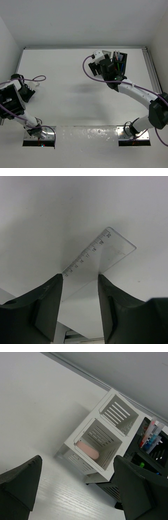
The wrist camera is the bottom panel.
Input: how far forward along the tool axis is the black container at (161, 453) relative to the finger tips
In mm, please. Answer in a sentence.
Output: Along the tool axis, the black container at (161, 453) sits beyond the tool tip by 110 mm.
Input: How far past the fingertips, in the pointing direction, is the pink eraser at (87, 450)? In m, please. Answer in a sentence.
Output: The forward distance from the fingertips along the approach axis to the pink eraser at (87, 450) is 0.112 m.
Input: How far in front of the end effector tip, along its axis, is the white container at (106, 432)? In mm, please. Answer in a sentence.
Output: Counting only the direction the gripper points, the white container at (106, 432) is ahead of the jaw tips by 119 mm.
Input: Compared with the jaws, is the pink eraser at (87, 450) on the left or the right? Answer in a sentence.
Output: With the gripper as reference, the pink eraser at (87, 450) sits to the right.
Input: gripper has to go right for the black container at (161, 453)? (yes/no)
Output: yes
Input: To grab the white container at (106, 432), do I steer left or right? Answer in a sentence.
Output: From the hand's current position, the white container at (106, 432) is to the right.
